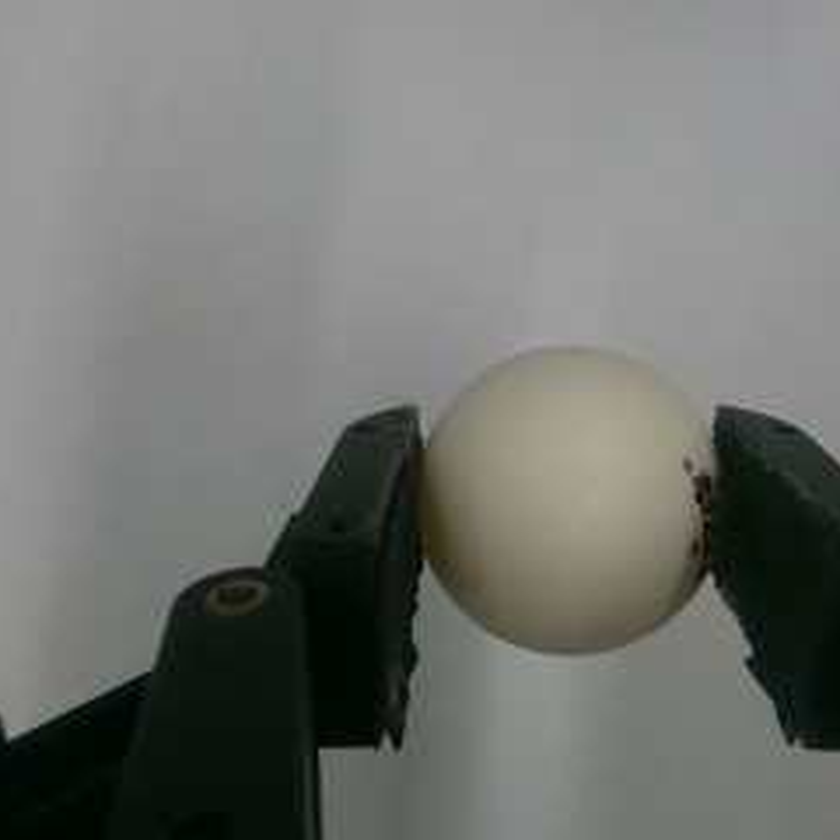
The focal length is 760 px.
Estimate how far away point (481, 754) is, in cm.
19.0
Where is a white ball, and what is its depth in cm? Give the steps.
Location: (568, 460)
Opposite edges: (568, 348), (568, 652)
Apparent span = 652 − 348 = 304 px
Real span ≈ 3.4 cm
Distance from the camera = focal length × real span / apparent span = 760 × 3.4 / 304 = 8.5 cm
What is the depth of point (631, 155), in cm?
20.7
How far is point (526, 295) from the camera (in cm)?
20.4
